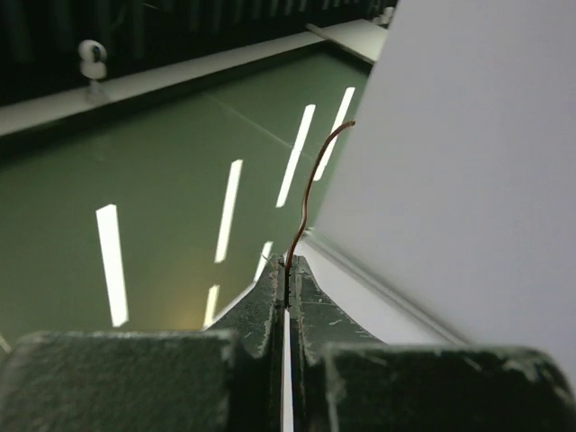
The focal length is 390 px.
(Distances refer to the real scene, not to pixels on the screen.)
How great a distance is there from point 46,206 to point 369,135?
956 millimetres

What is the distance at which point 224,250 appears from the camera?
119.7 centimetres

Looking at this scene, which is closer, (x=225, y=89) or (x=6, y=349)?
(x=6, y=349)

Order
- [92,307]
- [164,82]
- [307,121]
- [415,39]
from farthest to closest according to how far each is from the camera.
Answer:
[307,121]
[164,82]
[92,307]
[415,39]

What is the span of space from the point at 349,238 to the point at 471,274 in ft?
0.972

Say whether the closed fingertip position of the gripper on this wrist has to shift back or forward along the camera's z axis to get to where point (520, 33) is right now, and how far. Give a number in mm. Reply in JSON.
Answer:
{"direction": "forward", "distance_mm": 435}

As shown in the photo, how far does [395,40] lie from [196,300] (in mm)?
780

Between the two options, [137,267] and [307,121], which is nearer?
[137,267]

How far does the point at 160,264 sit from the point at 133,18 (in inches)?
44.13

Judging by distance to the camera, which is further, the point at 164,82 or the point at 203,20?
the point at 203,20

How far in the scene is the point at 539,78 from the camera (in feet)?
1.951

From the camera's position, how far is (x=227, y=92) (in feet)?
6.241

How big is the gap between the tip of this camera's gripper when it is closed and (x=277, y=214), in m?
1.224

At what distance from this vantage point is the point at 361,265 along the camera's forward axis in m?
1.012

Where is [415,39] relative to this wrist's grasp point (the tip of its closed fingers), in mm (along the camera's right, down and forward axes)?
(224, -331, 532)

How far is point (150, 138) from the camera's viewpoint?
1.499 metres

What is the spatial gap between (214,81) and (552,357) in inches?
68.07

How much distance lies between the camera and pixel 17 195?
3.757 ft

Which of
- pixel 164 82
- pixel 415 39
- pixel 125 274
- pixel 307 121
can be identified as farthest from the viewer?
pixel 307 121

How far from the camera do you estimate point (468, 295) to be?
859 millimetres

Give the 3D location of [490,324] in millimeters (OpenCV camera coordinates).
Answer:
(450, 241, 855)

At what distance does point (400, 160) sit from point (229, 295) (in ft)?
1.930

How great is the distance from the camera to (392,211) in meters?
0.879

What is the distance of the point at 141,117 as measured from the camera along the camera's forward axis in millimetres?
1580

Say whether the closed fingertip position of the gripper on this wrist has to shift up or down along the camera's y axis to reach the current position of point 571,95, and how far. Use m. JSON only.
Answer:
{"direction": "up", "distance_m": 0.201}

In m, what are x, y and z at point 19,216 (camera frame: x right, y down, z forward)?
(-0.764, 0.001, 1.096)

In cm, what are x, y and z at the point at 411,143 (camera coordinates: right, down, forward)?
(24.8, -14.5, 77.7)
